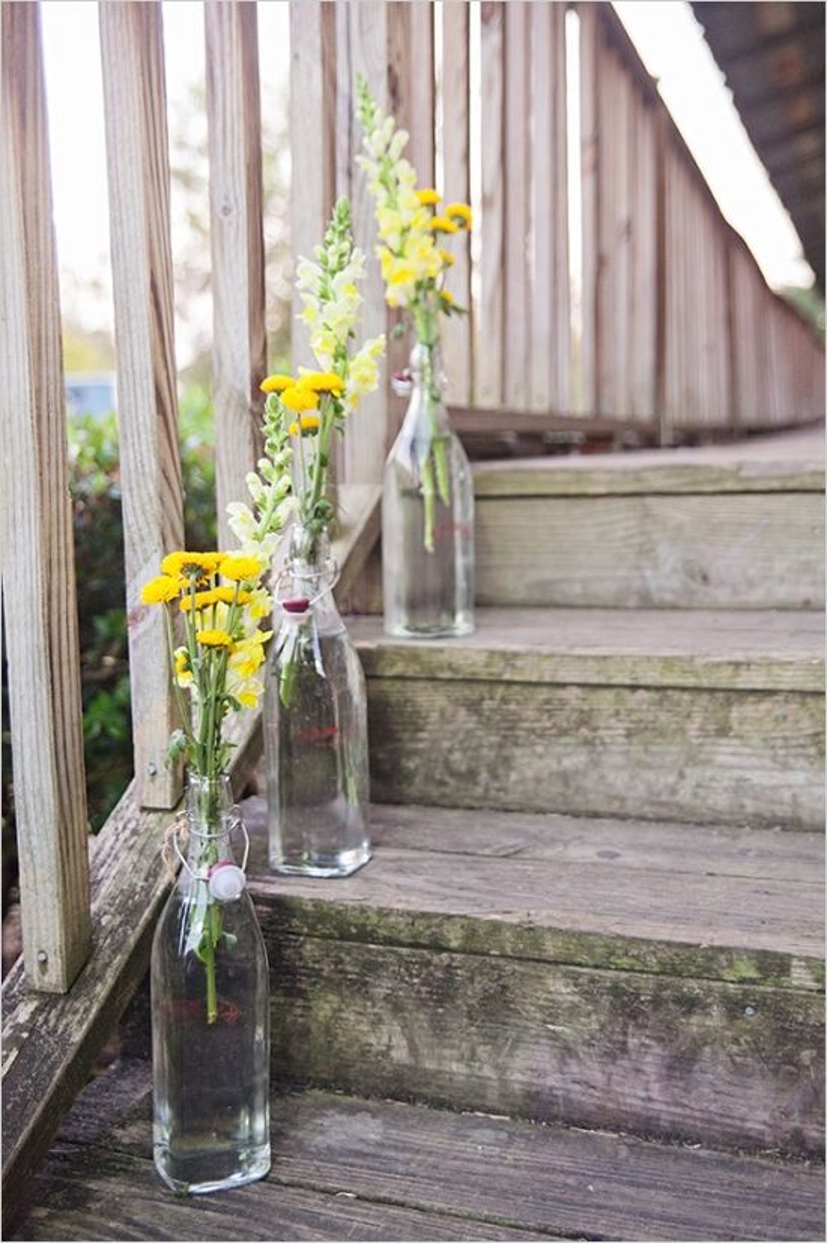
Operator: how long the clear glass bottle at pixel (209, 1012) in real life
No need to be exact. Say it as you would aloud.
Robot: thirty centimetres
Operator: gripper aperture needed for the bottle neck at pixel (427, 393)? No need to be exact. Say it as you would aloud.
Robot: three centimetres
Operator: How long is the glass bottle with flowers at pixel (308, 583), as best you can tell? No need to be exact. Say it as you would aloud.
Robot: fifty-six centimetres
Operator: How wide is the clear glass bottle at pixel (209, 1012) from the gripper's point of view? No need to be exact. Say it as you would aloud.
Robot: eight centimetres
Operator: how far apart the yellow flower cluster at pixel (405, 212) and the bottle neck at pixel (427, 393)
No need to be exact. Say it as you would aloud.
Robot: seventeen centimetres
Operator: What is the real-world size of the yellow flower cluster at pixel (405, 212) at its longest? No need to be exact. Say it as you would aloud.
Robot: twenty-two centimetres
